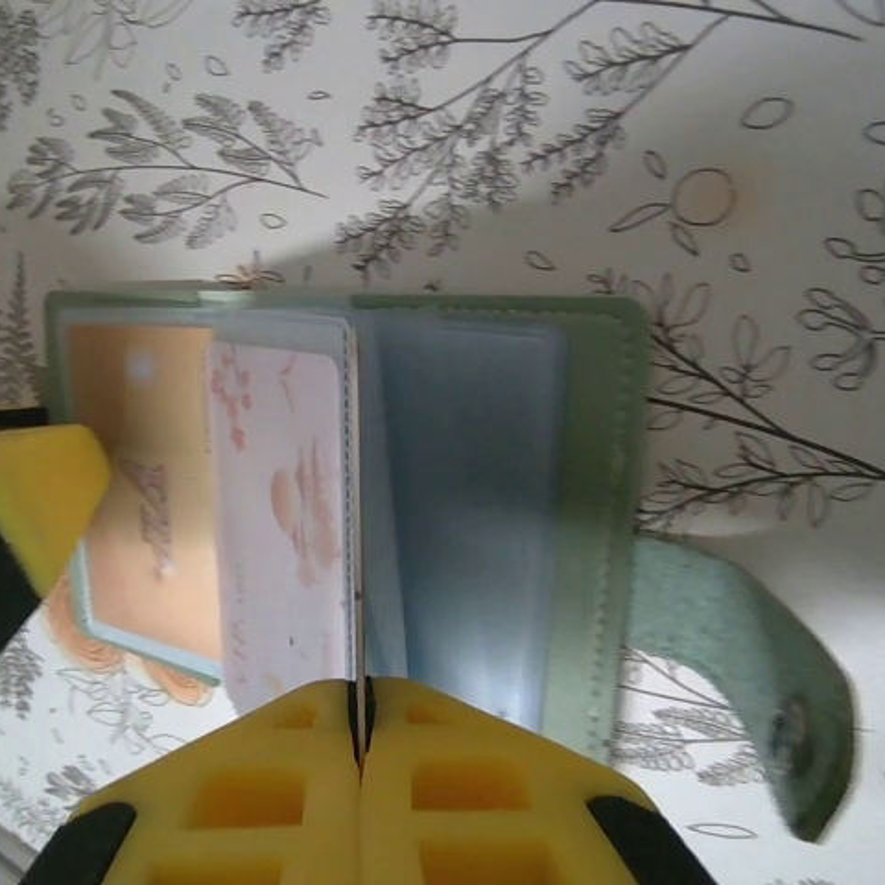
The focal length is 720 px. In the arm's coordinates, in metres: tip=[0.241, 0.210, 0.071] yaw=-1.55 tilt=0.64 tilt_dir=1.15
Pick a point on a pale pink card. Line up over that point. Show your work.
Pale pink card: pixel (273, 397)
Where the gripper would land: (517, 581)
Offset right in the picture: about -0.043 m
Offset up in the picture: about 0.035 m
Picture right, in the arm's axes = (cos(yaw), sin(yaw)) = (cos(-1.55), sin(-1.55)) = (0.021, -1.000)
Picture up, in the arm's axes = (-sin(yaw), cos(yaw)) = (1.000, 0.021)
Move = offset right * picture right + offset up * picture up = -0.043 * (0.021, -1.000) + 0.035 * (1.000, 0.021) = (0.034, 0.044) m
New position = tip + move = (0.241, 0.210) + (0.034, 0.044) = (0.275, 0.254) m
Length of the move = sqrt(0.034^2 + 0.044^2) = 0.056 m
Lined up to begin with (within 0.02 m)? 0.056 >= 0.02, so no
